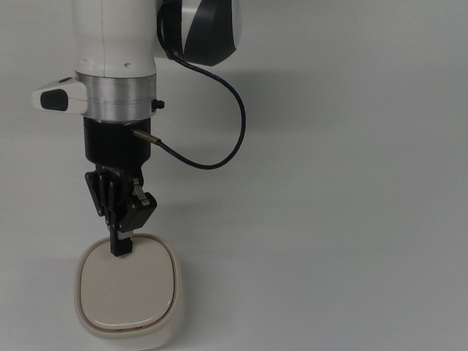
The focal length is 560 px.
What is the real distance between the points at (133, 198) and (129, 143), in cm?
7.1
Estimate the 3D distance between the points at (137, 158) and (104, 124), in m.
0.056
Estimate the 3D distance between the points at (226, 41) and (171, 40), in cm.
6.4
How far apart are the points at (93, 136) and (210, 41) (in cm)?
17.2
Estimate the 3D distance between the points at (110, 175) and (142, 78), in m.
0.130
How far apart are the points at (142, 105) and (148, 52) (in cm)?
5.7
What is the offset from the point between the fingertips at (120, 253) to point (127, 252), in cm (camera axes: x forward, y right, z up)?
-0.9, 1.1, 0.2
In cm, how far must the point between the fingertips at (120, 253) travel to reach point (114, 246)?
1.8
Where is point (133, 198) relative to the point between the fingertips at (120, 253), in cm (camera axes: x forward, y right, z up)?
-4.8, 2.6, 7.0
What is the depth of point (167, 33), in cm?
65.2
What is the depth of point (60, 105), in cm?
61.1
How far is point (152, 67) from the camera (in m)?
0.620
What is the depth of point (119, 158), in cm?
62.6
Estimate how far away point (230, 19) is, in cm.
65.5
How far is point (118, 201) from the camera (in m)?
0.662
